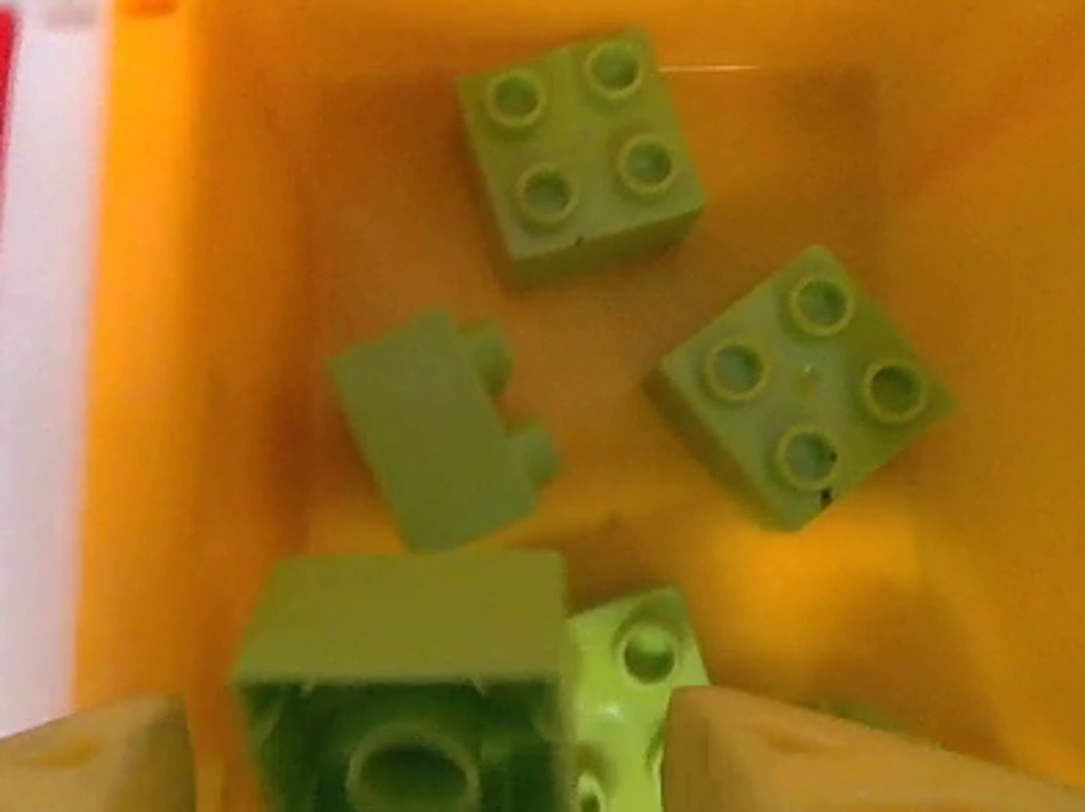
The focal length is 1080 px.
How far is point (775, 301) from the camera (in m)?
0.158
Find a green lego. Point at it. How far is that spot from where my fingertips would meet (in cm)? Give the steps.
Where the fingertips would meet: at (429, 741), depth ≈ 9.3 cm
Green lego: at (802, 389), depth ≈ 15.6 cm
Ahead = object depth − fingertip depth = 15.6 − 9.3 = 6.3 cm
Right of the fingertips ≈ 5.5 cm
Down from the fingertips ≈ -2.7 cm
Distance = √(ahead² + right² + down²) = √(6.3² + 5.5² + (-2.7)²) = 8.8 cm
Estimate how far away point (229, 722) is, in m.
0.119
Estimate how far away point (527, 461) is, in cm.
14.9
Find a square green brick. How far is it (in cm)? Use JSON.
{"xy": [637, 650], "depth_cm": 15.2}
